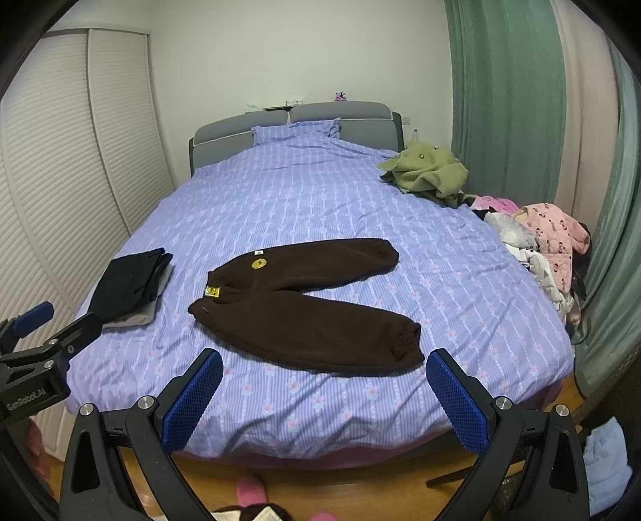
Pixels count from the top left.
At what distance from the camera does the point at (243,168) appear?
148.5 centimetres.

Find the depth of the point at (240,108).
182.6 centimetres.

Please tell me whether the point at (381,273) or the point at (337,339) is farther from the camera.
The point at (381,273).

What distance separates the point at (250,356) from the camera?
49.8 centimetres.

Along the viewing direction, how far away is the point at (515,153)?
117.2 centimetres.

